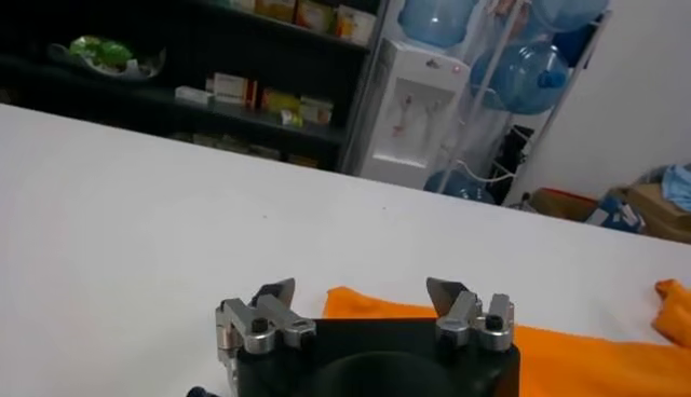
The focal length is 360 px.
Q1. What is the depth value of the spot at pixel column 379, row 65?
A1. about 56.2 inches

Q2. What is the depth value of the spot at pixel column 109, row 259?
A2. about 9.4 inches

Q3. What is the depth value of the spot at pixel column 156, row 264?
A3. about 9.7 inches

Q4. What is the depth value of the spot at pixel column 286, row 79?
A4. about 63.4 inches

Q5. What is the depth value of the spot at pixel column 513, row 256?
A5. about 14.9 inches

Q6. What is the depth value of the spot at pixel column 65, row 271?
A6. about 8.8 inches

